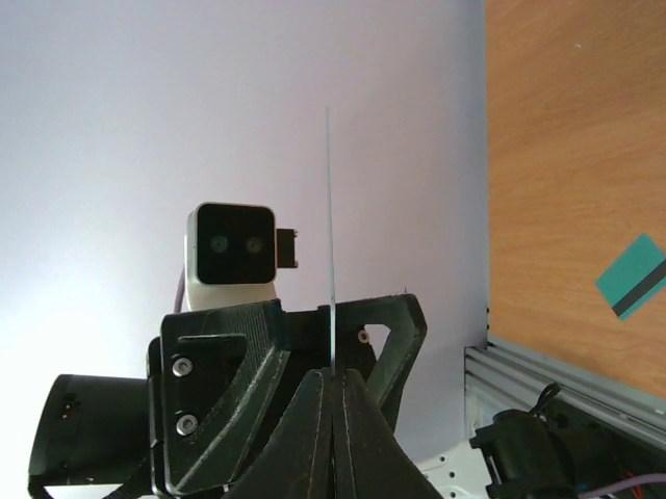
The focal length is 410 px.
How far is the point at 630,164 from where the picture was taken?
0.424 meters

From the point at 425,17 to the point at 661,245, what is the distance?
0.569 m

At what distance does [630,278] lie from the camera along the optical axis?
0.426 m

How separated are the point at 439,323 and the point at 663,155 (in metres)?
0.448

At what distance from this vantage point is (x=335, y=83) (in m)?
0.714

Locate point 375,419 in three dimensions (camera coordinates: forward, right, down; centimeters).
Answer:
(6.8, 0.8, 2.9)

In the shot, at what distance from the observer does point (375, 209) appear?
2.391 feet

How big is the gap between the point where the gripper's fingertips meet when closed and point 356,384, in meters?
0.014

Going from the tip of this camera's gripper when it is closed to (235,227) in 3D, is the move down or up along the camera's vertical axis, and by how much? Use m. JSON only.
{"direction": "up", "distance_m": 0.044}

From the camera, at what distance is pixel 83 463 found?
209mm

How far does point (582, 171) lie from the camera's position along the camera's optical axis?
0.486 meters

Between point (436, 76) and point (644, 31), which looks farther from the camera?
point (436, 76)

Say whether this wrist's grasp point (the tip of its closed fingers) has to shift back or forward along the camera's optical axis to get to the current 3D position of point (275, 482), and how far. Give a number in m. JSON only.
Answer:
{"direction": "back", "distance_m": 0.043}

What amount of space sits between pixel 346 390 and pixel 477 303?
2.446 feet

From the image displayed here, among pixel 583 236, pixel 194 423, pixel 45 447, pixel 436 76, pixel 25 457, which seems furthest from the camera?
pixel 436 76

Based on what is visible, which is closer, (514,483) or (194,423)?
(194,423)

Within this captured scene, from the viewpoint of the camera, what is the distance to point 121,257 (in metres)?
0.642

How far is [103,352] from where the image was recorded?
63.8 cm

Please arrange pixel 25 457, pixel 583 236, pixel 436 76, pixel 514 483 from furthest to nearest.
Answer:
1. pixel 436 76
2. pixel 25 457
3. pixel 583 236
4. pixel 514 483

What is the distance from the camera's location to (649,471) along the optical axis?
0.394m

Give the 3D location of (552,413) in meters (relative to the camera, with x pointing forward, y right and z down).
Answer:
(0.519, 0.285, 0.214)

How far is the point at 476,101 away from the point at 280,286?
500mm

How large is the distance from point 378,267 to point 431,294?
114mm

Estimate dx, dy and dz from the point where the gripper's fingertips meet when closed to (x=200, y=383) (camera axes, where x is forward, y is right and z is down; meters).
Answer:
(0.060, -0.050, 0.018)

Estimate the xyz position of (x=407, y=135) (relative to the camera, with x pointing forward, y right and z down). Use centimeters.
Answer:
(74.0, 14.0, -20.1)

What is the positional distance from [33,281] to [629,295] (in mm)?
789

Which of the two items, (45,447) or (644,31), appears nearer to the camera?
(45,447)
